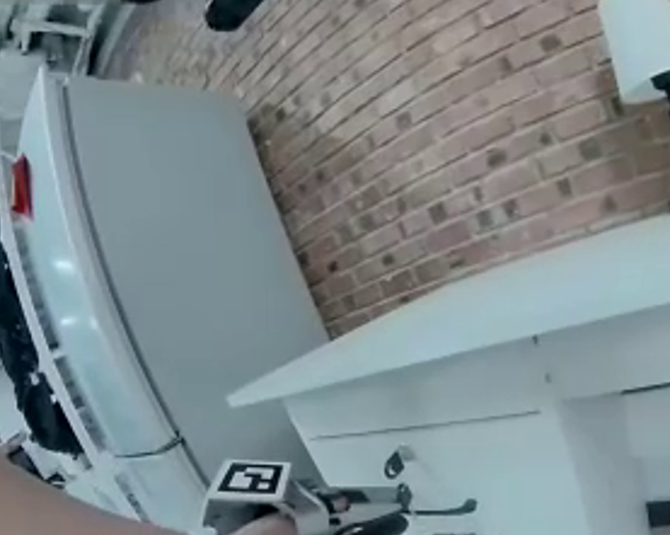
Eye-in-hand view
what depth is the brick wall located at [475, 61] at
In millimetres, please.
725 mm
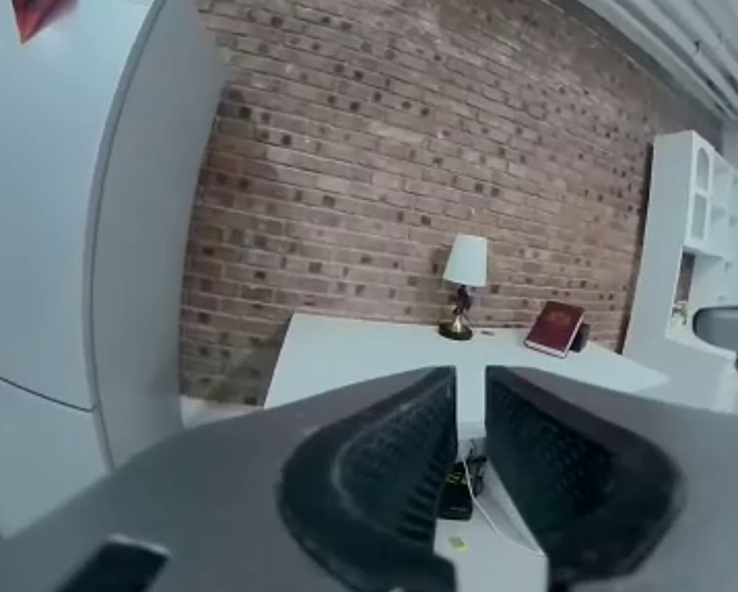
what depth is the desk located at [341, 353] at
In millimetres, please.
895 mm
